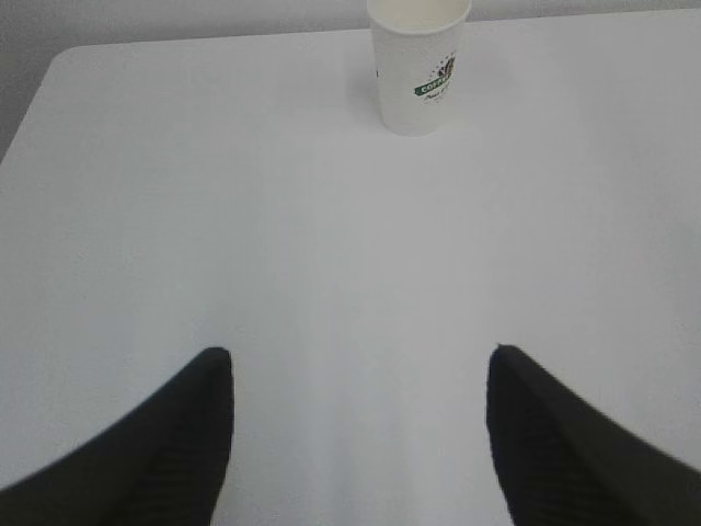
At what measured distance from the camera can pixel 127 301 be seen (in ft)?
1.360

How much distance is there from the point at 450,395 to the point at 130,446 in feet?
1.001

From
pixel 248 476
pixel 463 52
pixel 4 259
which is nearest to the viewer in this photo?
pixel 248 476

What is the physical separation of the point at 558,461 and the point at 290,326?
0.323 m

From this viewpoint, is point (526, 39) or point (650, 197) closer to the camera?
point (650, 197)

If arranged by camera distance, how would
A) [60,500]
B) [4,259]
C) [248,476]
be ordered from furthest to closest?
[4,259] > [248,476] > [60,500]

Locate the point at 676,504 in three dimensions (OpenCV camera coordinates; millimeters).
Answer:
(39, 31, 66)

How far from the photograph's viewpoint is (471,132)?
517 mm

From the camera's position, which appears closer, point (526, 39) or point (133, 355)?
point (133, 355)

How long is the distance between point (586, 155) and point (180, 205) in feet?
1.200

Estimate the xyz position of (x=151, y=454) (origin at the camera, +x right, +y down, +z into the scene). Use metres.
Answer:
(-0.028, 0.030, 0.077)

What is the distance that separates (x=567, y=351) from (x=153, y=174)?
380 millimetres

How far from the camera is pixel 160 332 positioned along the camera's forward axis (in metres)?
0.397

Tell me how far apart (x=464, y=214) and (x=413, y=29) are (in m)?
0.180

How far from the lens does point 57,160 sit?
1.692 ft

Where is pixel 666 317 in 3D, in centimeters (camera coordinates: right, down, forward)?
(22.5, 5.1, 38.7)

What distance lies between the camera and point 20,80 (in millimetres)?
699

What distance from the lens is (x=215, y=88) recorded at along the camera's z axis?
576 millimetres

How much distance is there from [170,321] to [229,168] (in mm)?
163

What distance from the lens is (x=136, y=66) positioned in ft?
1.992

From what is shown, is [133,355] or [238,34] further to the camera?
[238,34]

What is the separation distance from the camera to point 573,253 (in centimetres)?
42.5

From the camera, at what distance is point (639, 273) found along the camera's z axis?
0.411 meters
